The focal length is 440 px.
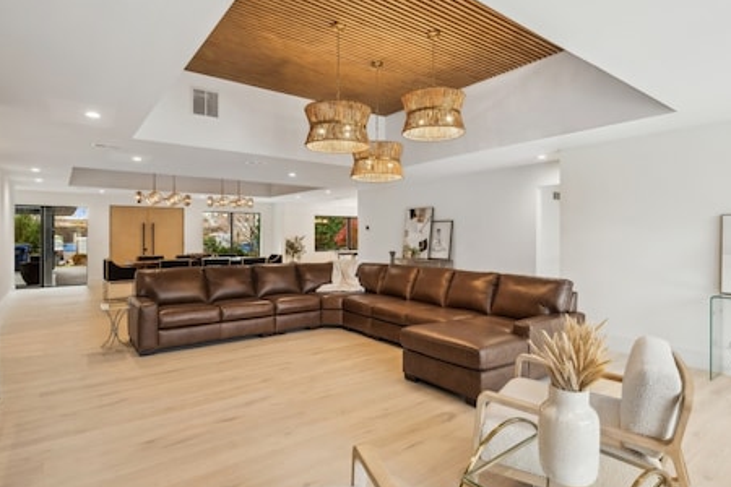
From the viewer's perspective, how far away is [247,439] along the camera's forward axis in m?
2.78

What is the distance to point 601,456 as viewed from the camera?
1636 millimetres

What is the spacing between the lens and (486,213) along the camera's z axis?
7.33 metres

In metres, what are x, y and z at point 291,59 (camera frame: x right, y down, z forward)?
(-0.76, -1.94, 4.68)

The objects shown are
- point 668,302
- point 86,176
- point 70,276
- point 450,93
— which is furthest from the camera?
point 70,276

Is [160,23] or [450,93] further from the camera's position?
[450,93]

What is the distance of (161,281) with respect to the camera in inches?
212

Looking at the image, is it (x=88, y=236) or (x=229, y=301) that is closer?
(x=229, y=301)

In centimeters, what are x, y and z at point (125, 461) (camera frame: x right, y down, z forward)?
(-136, 125, 256)

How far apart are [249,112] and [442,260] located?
4.24 m

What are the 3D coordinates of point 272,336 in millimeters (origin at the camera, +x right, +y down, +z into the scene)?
(-1161, 1187, 5575)

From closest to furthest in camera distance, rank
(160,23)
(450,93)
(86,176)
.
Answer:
(160,23), (450,93), (86,176)

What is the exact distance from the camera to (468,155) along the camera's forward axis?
18.8 ft

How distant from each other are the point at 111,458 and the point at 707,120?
18.1 ft

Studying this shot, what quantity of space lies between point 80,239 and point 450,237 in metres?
9.81

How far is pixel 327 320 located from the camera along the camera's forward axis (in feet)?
19.9

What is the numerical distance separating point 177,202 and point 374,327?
6522 mm

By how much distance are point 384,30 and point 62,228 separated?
11.2m

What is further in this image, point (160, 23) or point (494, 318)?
point (494, 318)

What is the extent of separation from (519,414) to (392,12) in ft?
10.4

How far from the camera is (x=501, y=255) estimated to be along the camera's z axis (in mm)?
7094

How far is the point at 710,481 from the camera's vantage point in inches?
85.9

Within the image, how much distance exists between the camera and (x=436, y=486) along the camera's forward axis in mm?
2206
